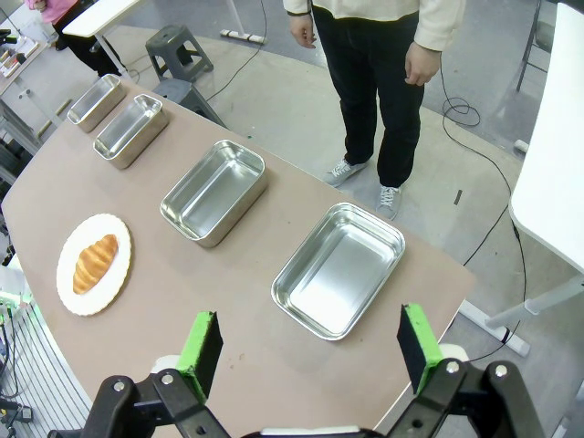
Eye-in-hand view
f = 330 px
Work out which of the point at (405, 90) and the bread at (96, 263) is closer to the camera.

The closer one is the bread at (96, 263).

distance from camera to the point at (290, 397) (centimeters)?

The depth is 43.5 cm.

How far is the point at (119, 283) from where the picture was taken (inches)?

The point at (119, 283) sits about 21.8 in away.

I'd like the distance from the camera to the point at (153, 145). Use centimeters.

That's 71.0 cm.

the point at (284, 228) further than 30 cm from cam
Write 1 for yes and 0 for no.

1

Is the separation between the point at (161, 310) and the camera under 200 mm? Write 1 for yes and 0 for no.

0

